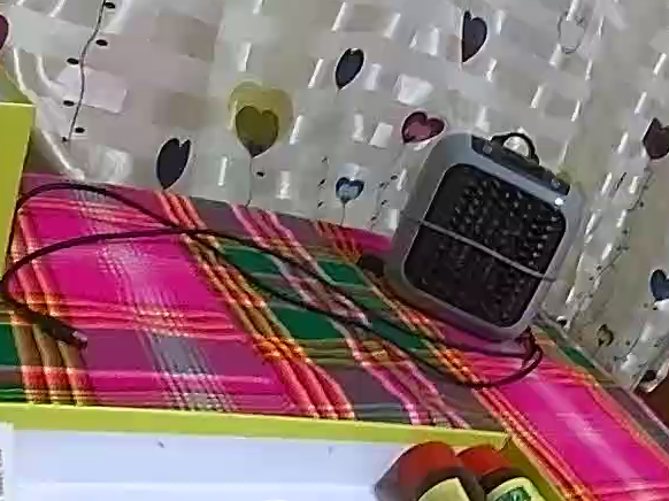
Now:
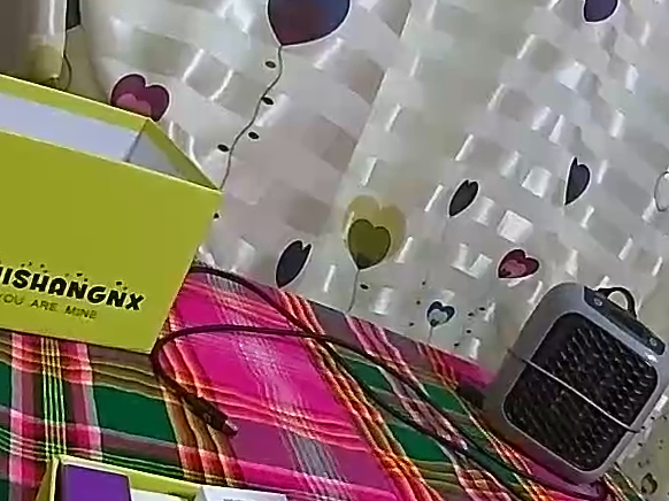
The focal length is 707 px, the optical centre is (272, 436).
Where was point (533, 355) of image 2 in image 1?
[426, 214]
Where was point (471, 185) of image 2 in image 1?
[355, 53]
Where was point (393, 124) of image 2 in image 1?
[261, 6]
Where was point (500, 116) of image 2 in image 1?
out of view
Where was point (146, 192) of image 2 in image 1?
out of view
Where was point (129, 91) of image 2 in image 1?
out of view
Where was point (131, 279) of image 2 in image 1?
out of view
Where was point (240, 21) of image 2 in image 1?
out of view
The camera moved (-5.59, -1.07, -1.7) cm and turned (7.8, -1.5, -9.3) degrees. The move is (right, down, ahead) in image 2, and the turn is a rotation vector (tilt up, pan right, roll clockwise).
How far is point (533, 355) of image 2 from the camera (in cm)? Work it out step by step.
Same point in image 1: (426, 214)
Lens distortion: too large to triangulate
Depth: about 49.8 cm
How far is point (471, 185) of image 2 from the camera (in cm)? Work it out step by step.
Same point in image 1: (355, 53)
Lens distortion: too large to triangulate
Depth: about 68.8 cm
